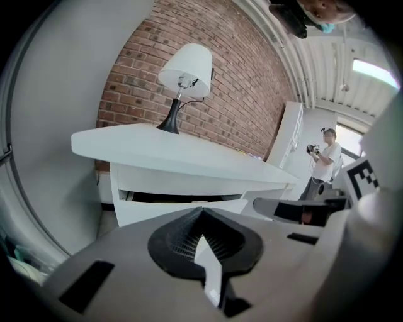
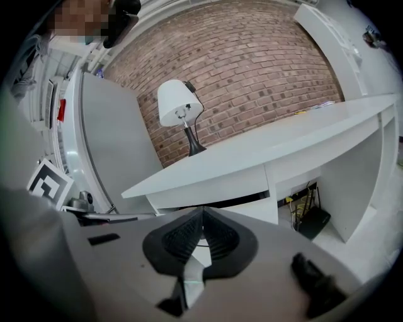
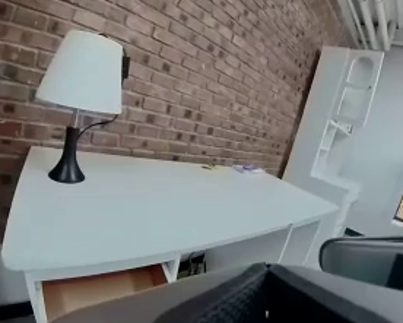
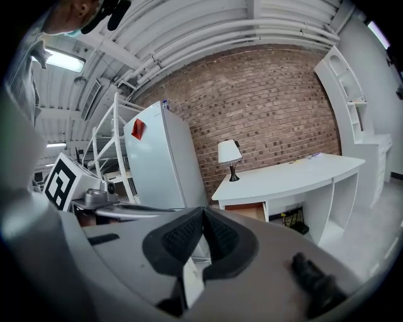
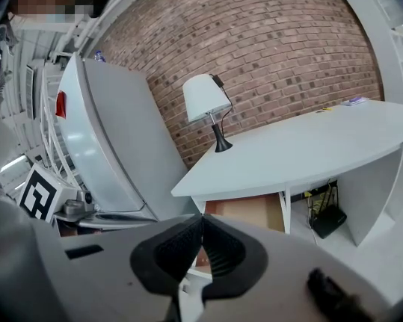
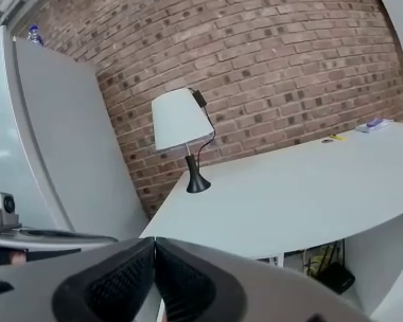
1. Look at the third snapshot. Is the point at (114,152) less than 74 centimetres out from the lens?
No.
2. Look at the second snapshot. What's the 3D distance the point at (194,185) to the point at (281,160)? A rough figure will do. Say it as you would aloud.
Seventeen centimetres.
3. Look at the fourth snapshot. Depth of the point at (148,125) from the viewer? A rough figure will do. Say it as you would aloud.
Sixty-six centimetres.
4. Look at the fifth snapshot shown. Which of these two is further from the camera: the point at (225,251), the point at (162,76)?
The point at (162,76).
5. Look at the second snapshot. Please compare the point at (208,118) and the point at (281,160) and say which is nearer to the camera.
The point at (281,160).
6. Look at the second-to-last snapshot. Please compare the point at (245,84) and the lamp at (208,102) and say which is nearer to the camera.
The lamp at (208,102).
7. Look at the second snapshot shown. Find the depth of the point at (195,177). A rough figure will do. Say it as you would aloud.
Eleven centimetres.
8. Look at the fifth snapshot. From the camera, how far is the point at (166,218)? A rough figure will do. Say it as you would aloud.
Fifty-nine centimetres.
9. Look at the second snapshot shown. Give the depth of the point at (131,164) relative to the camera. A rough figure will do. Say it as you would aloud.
Forty-nine centimetres.
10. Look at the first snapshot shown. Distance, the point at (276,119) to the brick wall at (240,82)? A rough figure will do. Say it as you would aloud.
One hundred two centimetres.
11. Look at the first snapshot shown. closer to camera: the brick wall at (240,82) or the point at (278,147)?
The brick wall at (240,82).
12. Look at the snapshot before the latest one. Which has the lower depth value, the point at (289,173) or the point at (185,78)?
The point at (289,173).
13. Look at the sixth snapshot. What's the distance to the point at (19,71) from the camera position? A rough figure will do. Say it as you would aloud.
Twenty-four centimetres.
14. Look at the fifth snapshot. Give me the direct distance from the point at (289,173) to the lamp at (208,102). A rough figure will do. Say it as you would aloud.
Thirty-eight centimetres.
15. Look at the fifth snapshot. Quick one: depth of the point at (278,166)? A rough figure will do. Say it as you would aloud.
Twenty-five centimetres.
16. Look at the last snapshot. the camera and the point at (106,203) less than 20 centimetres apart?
No.
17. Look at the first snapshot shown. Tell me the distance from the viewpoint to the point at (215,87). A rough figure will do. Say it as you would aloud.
Sixty-five centimetres.
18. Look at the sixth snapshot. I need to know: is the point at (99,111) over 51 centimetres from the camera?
Yes.
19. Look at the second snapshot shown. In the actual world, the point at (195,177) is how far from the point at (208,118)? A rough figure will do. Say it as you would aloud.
Sixty-six centimetres.
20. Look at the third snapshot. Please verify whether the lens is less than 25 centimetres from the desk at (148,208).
No.
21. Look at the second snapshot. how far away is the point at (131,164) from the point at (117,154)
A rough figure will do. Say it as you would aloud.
Eleven centimetres.
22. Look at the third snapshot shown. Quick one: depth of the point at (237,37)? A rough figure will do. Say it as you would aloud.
One hundred twelve centimetres.
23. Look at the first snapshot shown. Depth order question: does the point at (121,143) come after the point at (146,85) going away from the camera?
No.
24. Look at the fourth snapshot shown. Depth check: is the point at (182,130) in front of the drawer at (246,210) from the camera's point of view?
No.
